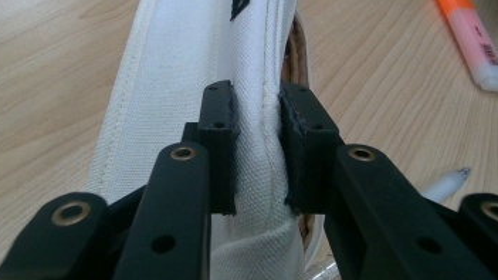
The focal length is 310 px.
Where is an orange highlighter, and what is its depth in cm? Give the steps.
Location: (488, 71)
Endpoints: (459, 42), (484, 29)
Apparent span = sqrt((484 - 459)^2 + (42 - 29)^2) = 28 px
Physical span ≈ 2.3 cm
Distance = focal length * physical span / apparent span = 310 * 2.3 / 28 = 25.5 cm
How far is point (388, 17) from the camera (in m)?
0.274
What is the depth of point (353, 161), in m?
0.073
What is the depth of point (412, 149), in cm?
20.8
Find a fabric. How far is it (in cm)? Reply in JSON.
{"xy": [192, 49], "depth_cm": 19.9}
